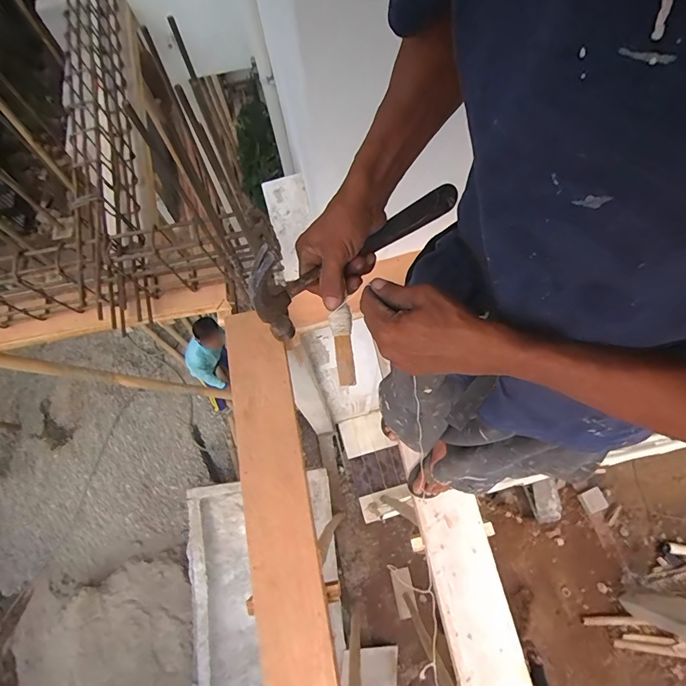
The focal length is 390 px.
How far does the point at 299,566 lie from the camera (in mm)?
1072

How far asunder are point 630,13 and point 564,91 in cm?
3.5

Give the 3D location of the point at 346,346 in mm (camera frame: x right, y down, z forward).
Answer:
(3, 4, 413)

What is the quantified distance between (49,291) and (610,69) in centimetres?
158.0

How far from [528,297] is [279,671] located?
1118 millimetres

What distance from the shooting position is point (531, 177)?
232 millimetres

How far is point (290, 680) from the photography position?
96.7 centimetres

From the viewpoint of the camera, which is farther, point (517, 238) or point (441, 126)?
point (441, 126)

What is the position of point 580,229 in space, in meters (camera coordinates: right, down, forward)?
(0.141, -0.067, 0.232)

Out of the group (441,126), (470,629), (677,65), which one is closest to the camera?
(677,65)

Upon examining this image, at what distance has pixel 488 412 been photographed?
0.48m

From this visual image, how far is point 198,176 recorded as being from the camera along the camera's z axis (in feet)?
3.31

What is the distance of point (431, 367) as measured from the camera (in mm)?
337

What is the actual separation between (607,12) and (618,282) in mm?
135

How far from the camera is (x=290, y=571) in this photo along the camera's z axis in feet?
3.49

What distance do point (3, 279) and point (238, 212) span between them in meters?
0.84

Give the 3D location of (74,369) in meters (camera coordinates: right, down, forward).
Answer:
(-1.347, 0.132, 1.969)

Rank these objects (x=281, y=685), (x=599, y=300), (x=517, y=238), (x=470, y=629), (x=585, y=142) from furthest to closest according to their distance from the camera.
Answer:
(x=470, y=629) > (x=281, y=685) > (x=517, y=238) > (x=599, y=300) > (x=585, y=142)

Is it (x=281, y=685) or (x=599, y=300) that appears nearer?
(x=599, y=300)

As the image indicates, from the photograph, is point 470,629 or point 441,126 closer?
point 441,126

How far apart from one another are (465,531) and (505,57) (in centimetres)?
123.0

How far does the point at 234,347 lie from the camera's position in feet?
4.10

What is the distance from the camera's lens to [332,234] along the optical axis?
378 millimetres
